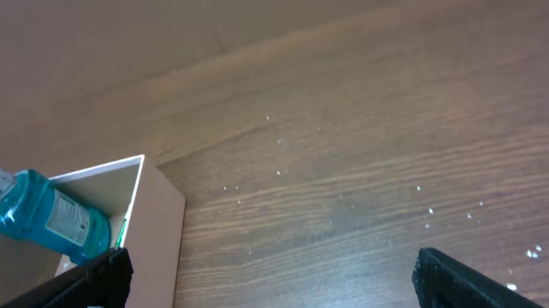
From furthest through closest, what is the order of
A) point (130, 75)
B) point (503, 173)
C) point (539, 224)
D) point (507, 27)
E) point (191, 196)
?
point (130, 75), point (507, 27), point (191, 196), point (503, 173), point (539, 224)

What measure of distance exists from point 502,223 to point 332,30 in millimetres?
434

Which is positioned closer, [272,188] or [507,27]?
[272,188]

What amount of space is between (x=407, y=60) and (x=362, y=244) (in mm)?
310

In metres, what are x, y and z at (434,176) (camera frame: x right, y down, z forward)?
(0.181, 0.026, 0.339)

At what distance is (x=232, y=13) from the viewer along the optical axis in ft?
1.886

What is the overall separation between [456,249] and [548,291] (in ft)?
0.222

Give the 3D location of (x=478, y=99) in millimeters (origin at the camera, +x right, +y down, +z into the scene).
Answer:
(265, -71, 389)

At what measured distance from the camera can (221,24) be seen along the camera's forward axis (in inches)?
23.22

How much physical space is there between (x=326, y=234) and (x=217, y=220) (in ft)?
0.457

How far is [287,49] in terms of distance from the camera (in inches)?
22.80

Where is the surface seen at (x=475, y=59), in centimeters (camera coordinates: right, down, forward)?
(29.0, -13.7, 43.4)

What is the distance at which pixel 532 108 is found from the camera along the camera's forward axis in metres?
0.360

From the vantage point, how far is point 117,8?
1.782ft

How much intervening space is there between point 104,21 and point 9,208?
411mm

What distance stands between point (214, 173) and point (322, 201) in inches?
6.43

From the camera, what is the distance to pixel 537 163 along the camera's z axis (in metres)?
0.318

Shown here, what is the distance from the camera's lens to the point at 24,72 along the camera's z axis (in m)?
0.617

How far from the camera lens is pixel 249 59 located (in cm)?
59.5

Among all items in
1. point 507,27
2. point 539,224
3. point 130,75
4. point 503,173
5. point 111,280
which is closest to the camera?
point 111,280

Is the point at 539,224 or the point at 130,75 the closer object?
the point at 539,224

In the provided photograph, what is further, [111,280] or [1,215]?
[1,215]

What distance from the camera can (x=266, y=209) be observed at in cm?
37.0
